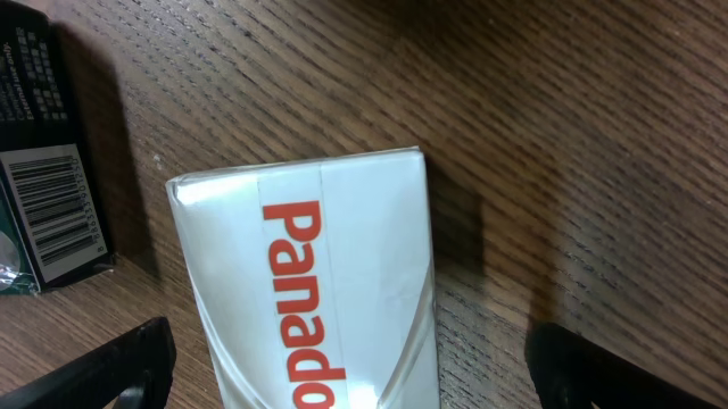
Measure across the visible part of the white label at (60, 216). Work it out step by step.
Physical size ~ 2.9 cm
Opposite edges: (37, 149), (77, 266)
Size in pixels = sqrt((77 - 37)**2 + (266 - 149)**2) = 124 px
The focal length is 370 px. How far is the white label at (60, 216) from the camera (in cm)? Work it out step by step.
Distance from the camera = focal length * physical size / size in pixels = 370 * 2.9 / 124 = 8.7 cm
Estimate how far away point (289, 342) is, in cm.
7.3
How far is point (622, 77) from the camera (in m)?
0.082
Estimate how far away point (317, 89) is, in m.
0.089
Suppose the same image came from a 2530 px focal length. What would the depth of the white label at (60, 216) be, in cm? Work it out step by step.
Distance from the camera = focal length * physical size / size in pixels = 2530 * 2.9 / 124 = 59.2 cm
